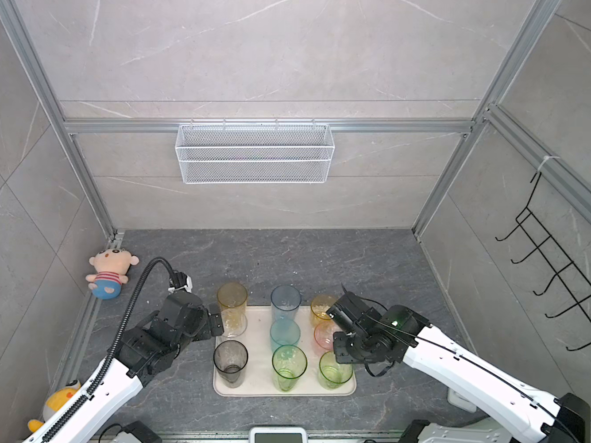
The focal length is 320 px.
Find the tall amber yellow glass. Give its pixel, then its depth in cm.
(230, 295), 86.6 cm
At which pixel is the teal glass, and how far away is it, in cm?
(282, 332), 96.3 cm
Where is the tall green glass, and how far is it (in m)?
(291, 357), 0.761 m
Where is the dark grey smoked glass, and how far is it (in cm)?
(229, 364), 88.6 cm
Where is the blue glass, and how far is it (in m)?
(286, 302), 0.941 m
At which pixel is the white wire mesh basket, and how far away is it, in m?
(302, 156), 0.905 m
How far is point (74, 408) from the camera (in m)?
0.438
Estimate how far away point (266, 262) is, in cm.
114.0
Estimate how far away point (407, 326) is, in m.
0.521
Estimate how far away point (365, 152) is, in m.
1.023
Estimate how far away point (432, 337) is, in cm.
50.1
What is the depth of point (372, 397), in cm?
85.0
